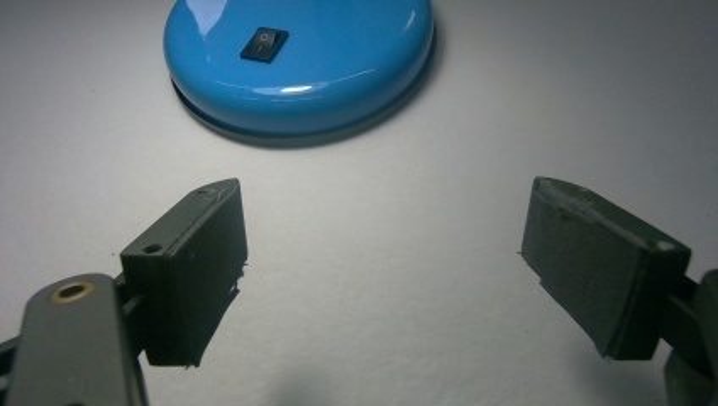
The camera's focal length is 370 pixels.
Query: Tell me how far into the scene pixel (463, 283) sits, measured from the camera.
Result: roughly 13.1 cm
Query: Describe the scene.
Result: Two dark gripper fingers are open above a pale, plain surface. Beyond them is a glossy blue rounded base with a small black rocker switch, partly cut off by the top of the photo.
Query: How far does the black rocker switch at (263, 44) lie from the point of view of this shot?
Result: roughly 16.4 cm
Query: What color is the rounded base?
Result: The rounded base is bright blue.
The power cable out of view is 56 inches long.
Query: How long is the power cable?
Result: The power cable is 56 inches long.
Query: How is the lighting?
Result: The lighting is uneven, with a brighter middle and darker corners.
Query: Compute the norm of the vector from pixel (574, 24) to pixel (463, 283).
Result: roughly 16.1 cm
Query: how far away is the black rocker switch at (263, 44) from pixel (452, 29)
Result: roughly 10.3 cm
